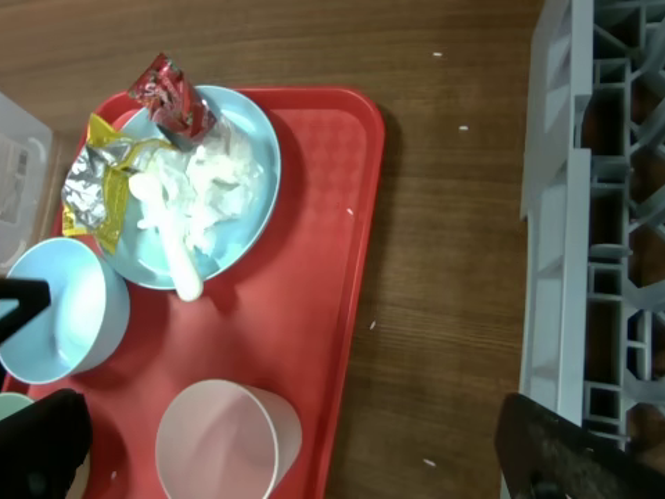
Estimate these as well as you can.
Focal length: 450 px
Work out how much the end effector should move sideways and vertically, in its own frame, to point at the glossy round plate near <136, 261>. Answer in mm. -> It's 136 mm to the left and 104 mm down.
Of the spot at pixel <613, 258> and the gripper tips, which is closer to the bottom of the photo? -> The gripper tips are closer to the bottom edge than the spot at pixel <613, 258>.
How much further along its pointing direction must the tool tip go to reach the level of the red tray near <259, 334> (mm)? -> I'd say 215 mm.
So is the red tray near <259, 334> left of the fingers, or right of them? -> Hmm, left.
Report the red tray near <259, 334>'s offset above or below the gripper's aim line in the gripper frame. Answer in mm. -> The up/down move of the end effector in its own frame that lines it up with the red tray near <259, 334> is 133 mm down.
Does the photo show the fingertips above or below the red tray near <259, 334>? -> In the photo, the fingertips are below the red tray near <259, 334>.
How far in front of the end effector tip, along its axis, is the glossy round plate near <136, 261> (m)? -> It's 0.283 m.
